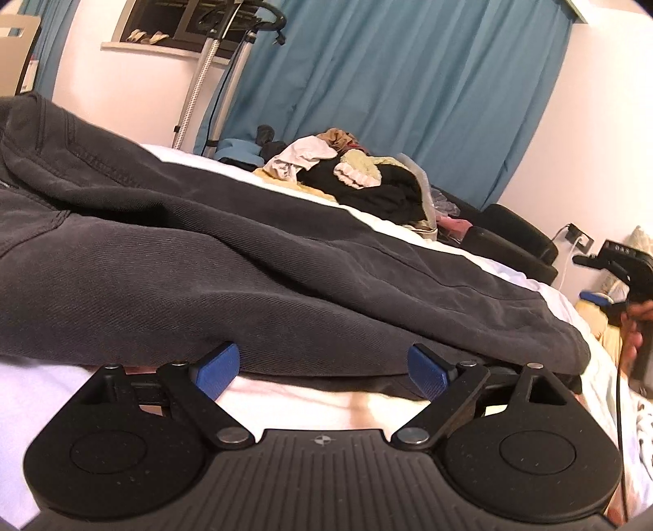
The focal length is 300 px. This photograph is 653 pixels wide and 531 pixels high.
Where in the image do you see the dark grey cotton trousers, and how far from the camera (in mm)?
[253,262], 182 mm

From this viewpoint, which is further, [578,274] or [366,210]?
[578,274]

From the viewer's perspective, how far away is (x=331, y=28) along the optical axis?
3.420 ft

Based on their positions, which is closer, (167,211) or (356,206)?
(167,211)

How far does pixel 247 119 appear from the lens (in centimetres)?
121.7

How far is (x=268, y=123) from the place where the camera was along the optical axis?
1.276m

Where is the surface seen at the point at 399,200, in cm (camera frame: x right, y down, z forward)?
(26.6, -25.5, 101.9)

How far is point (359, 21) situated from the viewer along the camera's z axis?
3.420ft

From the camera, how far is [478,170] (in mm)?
1606

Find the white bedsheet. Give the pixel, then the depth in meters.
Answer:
(310, 402), 0.169 meters

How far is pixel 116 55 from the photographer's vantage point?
913mm

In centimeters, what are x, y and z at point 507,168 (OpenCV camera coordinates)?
(117.3, -67.1, 160.0)

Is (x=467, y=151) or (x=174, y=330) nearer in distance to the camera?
(x=174, y=330)

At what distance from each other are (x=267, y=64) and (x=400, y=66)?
0.634 m

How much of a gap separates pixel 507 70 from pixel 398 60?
721 mm

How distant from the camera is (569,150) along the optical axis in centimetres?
122.5

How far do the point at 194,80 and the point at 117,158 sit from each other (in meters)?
0.914

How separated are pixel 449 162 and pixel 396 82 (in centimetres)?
55.7

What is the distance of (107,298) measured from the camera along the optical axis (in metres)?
0.111
